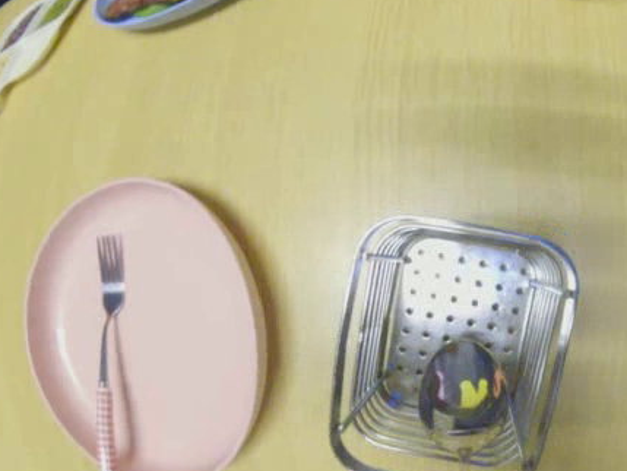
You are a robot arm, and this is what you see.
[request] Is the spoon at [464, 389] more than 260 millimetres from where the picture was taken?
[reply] no
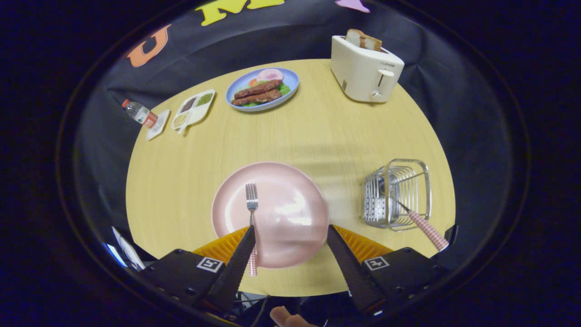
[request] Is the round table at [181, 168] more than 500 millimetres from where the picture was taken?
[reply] no
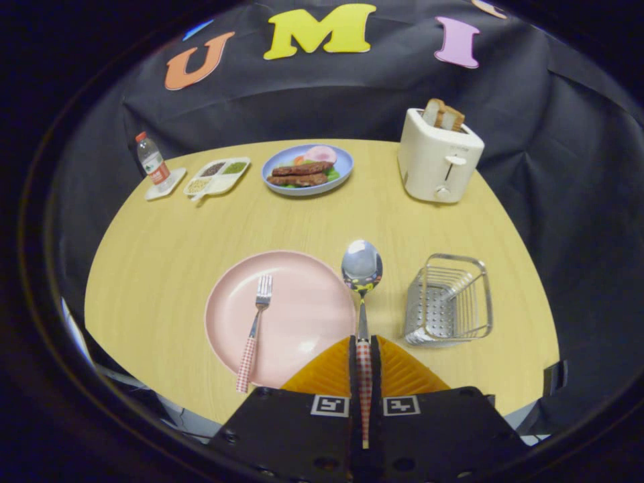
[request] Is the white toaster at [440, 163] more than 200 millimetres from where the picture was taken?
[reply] yes
